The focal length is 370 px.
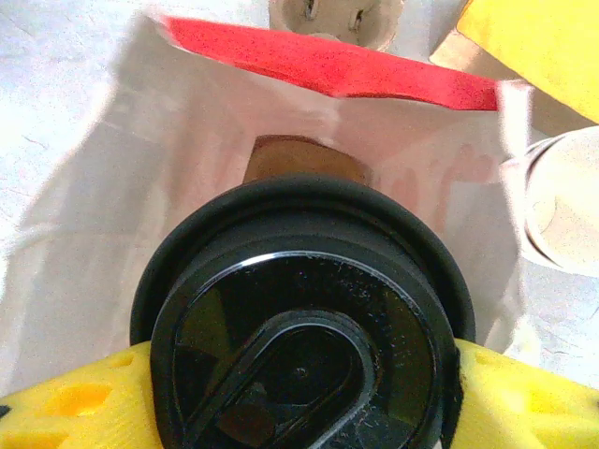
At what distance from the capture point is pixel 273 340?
0.251ft

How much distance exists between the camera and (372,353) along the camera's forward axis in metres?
0.08

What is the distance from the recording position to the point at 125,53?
35.4cm

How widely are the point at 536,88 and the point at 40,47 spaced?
453 mm

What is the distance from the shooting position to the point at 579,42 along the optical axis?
31.2cm

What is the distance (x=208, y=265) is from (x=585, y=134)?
238 millimetres

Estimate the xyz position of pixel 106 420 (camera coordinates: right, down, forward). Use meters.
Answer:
(-0.032, 0.033, 0.062)

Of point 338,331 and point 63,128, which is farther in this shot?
point 63,128

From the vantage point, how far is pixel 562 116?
309 millimetres

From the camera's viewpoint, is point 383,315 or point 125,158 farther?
point 125,158

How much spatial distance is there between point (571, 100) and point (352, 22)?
200 mm

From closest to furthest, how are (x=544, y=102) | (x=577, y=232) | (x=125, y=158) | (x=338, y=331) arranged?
(x=338, y=331) → (x=577, y=232) → (x=544, y=102) → (x=125, y=158)

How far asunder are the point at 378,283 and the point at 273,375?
0.03 meters

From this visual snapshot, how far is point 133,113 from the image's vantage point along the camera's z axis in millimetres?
355

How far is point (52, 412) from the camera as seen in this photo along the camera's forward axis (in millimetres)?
66

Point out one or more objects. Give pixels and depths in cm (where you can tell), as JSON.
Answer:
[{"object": "black lid", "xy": [304, 327], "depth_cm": 7.7}, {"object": "brown cardboard insert", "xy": [301, 159]}]

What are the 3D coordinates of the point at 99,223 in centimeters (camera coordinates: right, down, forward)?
(-19.2, -0.3, 35.9)

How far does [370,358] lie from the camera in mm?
77
